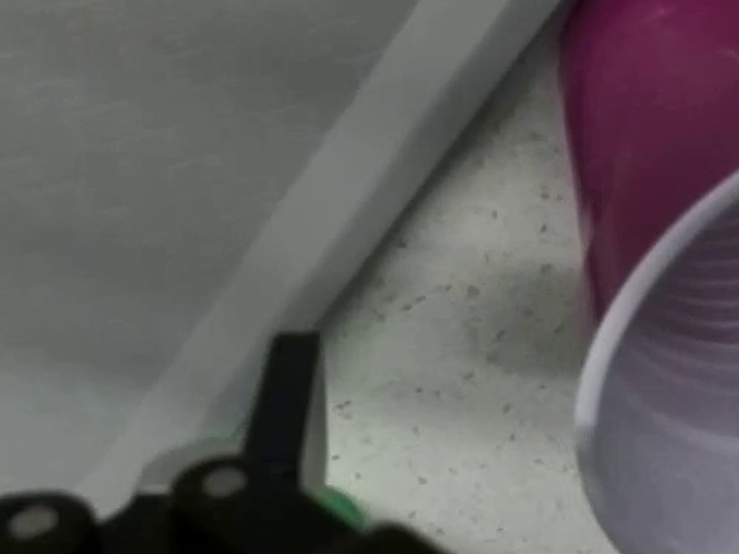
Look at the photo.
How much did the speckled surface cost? The photo doesn't show what the speckled surface cost, so I can't tell.
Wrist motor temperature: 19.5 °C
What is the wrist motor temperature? The wrist motor temperature is 19.5 °C.
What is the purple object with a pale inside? It is a cup.
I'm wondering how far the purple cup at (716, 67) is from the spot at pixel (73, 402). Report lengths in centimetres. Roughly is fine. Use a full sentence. The Euclidean distance from the spot at pixel (73, 402) to the purple cup at (716, 67) measures 19 centimetres.
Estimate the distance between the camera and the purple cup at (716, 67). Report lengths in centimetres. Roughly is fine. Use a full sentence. The depth at the purple cup at (716, 67) is 16 centimetres.
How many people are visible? None
